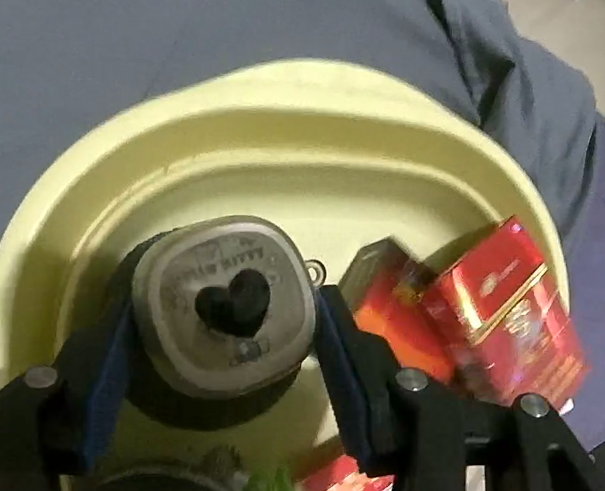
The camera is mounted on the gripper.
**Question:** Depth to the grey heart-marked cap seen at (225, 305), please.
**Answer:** 9.5 centimeters

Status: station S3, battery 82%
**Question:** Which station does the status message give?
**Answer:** The status message gives station S3.

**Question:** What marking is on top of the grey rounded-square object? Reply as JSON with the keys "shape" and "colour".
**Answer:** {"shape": "heart", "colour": "black"}

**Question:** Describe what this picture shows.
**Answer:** A black gripper reaches into a pale yellow basin that holds a grey rounded object and some shiny red boxes, with dark grey cloth around it.

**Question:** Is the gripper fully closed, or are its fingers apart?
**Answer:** The gripper is open, with its fingers apart on either side of a grey object.

